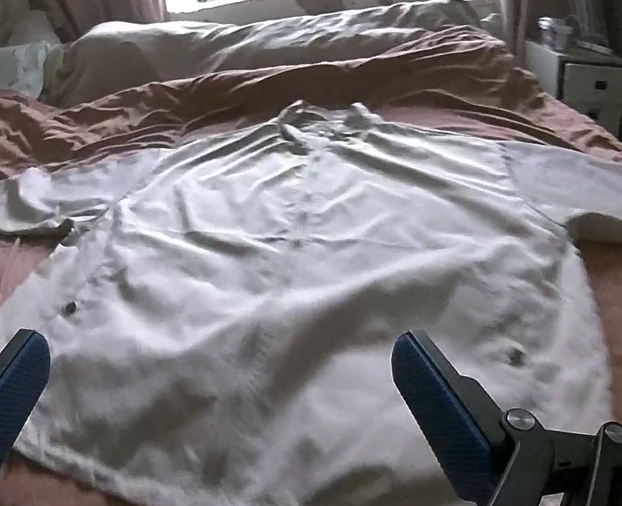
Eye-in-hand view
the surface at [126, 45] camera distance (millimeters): 1062
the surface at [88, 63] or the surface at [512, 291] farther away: surface at [88, 63]
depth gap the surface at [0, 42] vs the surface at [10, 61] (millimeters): 184
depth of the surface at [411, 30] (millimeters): 1096
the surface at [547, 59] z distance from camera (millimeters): 1352
